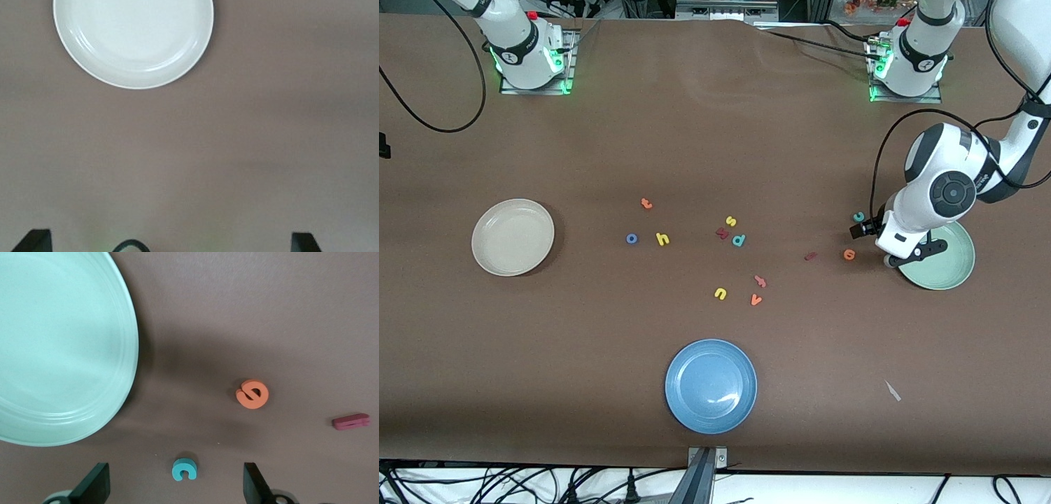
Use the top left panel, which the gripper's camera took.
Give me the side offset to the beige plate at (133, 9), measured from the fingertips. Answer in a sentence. The left/right displacement of the beige plate at (133, 9) relative to the tool tip is 7.4 centimeters to the left.
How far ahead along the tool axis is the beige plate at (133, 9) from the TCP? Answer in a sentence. Projected onto the approach axis, the distance from the fingertips to the beige plate at (133, 9) comes to 37.7 centimeters.
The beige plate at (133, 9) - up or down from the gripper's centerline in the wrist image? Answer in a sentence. In the camera picture, the jaws need to travel toward the beige plate at (133, 9) by going up.
